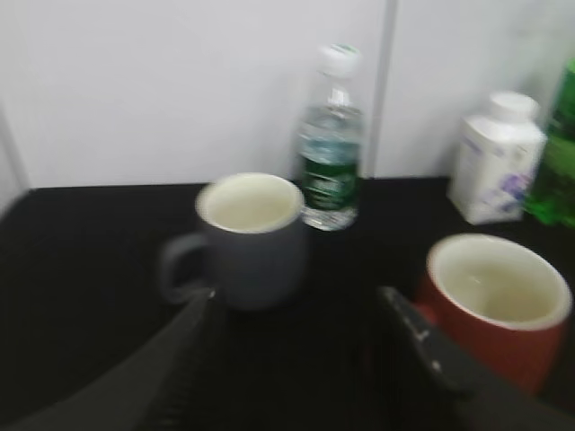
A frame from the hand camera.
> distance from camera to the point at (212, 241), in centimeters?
31.5 cm from the camera.
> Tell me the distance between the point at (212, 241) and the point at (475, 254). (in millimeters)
About 180 mm, straight-line.
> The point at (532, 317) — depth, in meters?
Close to 0.273 m.
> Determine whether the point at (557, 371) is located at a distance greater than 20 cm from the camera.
Yes
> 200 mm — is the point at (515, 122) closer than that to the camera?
No
